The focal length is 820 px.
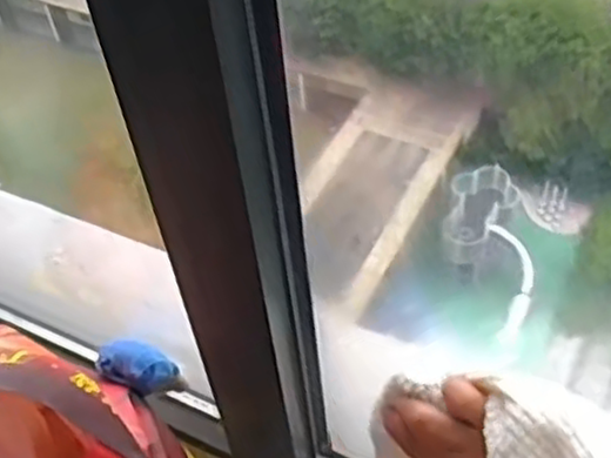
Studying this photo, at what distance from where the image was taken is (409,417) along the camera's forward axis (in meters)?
0.489

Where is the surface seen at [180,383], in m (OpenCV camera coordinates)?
(-0.108, 0.134, 0.709)

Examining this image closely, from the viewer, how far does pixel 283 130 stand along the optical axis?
1.431 feet

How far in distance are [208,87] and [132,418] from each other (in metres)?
0.343

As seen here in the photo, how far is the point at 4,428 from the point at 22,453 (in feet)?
0.074

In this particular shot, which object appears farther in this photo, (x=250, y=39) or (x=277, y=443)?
(x=277, y=443)

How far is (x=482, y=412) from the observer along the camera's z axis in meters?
0.454

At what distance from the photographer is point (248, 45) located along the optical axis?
1.232ft

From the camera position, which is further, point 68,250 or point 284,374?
point 68,250

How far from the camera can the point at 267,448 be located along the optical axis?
680mm

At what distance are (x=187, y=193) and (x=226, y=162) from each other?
0.167ft

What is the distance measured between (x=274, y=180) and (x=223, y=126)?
67 millimetres

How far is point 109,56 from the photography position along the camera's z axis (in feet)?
1.319

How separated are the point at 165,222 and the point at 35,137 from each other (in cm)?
66.9

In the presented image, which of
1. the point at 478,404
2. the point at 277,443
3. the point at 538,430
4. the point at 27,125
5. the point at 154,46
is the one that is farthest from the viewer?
the point at 27,125

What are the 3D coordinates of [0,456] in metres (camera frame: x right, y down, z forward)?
(-0.207, 0.154, 0.557)

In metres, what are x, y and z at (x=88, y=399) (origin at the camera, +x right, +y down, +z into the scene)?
(-0.154, 0.122, 0.583)

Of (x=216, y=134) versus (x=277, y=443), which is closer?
(x=216, y=134)

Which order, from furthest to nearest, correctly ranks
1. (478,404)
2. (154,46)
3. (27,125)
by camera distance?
(27,125), (478,404), (154,46)

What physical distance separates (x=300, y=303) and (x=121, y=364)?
0.212 m

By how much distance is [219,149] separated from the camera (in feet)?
1.330

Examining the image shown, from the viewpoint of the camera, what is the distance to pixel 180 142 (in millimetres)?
422

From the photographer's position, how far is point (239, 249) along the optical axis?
46.5cm
